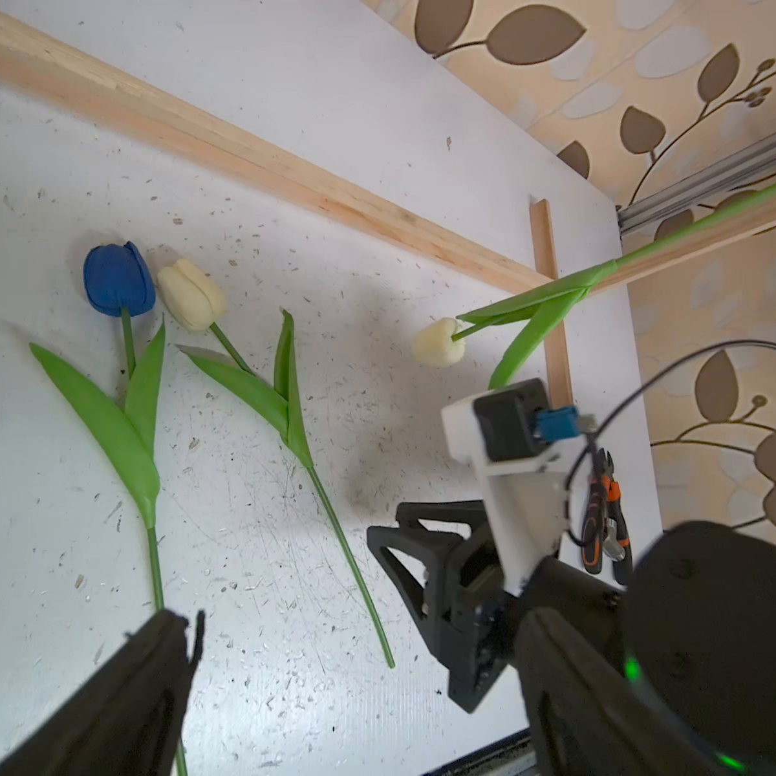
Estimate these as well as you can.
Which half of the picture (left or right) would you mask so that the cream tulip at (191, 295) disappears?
left

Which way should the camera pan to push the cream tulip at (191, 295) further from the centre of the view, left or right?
right

